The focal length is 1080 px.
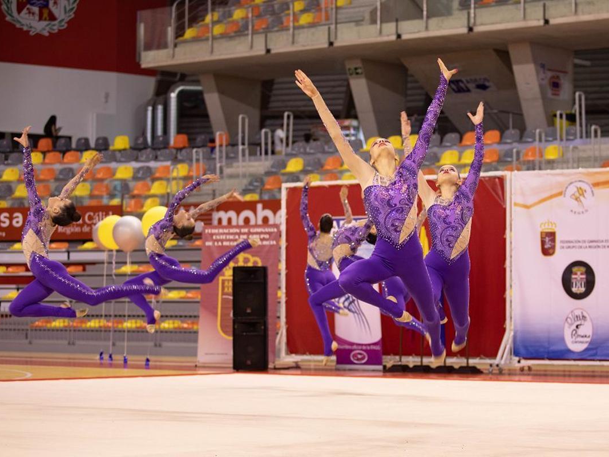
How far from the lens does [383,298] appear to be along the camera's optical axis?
30.2 feet

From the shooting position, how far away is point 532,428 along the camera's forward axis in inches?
244

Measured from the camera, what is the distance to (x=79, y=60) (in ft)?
92.2

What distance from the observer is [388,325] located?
45.3 feet

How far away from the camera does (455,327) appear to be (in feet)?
32.7

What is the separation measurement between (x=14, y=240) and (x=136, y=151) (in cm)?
359

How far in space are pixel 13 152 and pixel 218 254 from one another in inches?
445

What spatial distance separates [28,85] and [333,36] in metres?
8.99

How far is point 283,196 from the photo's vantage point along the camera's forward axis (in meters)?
14.5

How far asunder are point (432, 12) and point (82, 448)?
1790 cm

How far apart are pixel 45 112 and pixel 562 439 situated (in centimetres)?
2377

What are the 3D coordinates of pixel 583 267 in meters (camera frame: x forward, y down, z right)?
(12.48, 0.44, 3.20)

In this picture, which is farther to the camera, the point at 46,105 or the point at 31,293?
the point at 46,105

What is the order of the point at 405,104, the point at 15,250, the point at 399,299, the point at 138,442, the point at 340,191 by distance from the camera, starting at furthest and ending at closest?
the point at 405,104 > the point at 15,250 > the point at 340,191 > the point at 399,299 > the point at 138,442

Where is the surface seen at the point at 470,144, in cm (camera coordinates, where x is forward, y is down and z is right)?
(1957, -152, 300)

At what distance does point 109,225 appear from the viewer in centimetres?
1565

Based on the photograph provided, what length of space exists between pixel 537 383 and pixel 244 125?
17.4 m

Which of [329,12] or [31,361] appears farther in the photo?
[329,12]

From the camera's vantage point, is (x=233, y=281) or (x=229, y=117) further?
(x=229, y=117)

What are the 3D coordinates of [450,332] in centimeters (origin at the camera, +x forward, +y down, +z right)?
(1325, 127, 178)

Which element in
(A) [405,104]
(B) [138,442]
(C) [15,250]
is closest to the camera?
(B) [138,442]

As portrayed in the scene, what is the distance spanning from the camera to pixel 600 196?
1242 centimetres

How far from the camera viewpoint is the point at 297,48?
23218 mm
